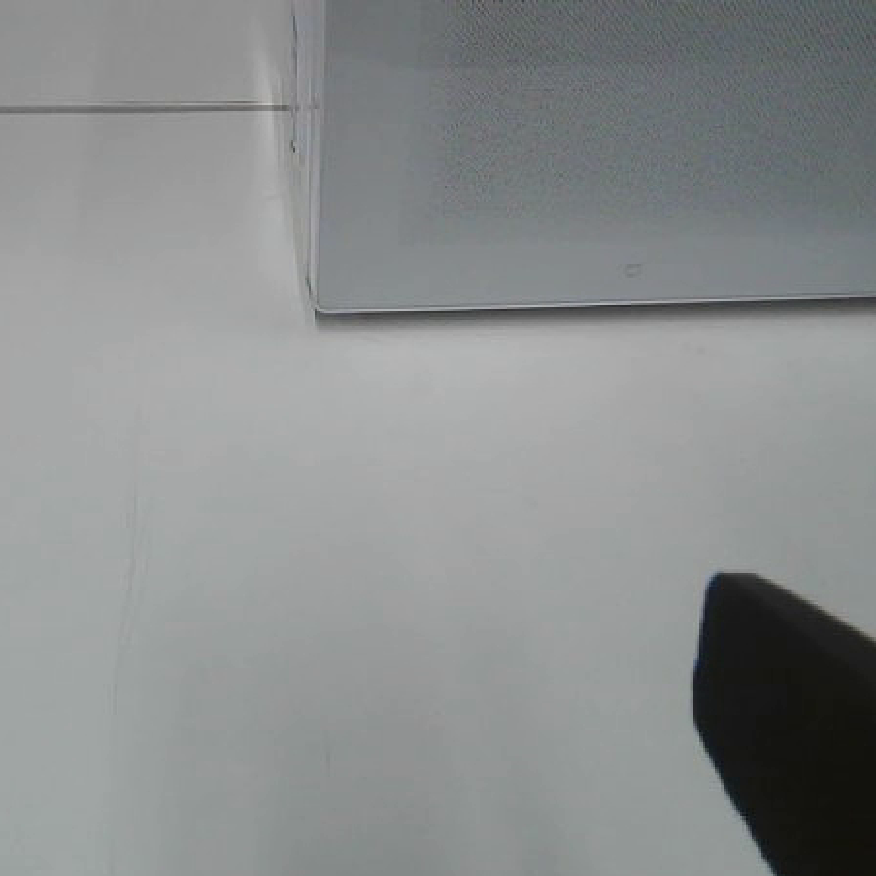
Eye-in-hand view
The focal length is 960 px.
1. In the gripper's camera frame: up or down to point at the microwave at (504,154)? Answer in a sentence.
Per the wrist feed, pointing the jaws at the microwave at (504,154) needs a move up.
2. Should the hand be moved left or right to match up with the microwave at (504,154)? Answer in a sentence.
Relative to the end effector, the microwave at (504,154) falls on the right.
3. Distance from the jaw tips to the microwave at (504,154) along the approach axis? No need to be exact. Answer in a sentence.
The forward offset of the microwave at (504,154) from the gripper's fingertips along the gripper's pointing direction is 37 centimeters.
